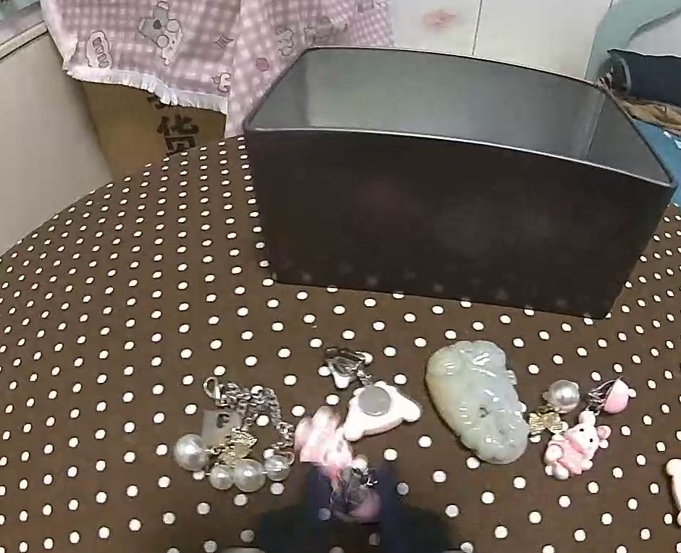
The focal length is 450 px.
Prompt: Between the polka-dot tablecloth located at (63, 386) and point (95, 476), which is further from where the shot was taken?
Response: The polka-dot tablecloth located at (63, 386) is further.

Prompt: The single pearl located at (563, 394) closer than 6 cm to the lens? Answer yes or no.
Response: no

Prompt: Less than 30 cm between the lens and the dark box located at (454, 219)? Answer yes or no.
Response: yes

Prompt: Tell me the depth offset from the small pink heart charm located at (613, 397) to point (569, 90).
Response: Point (569, 90) is 5.6 cm farther back.

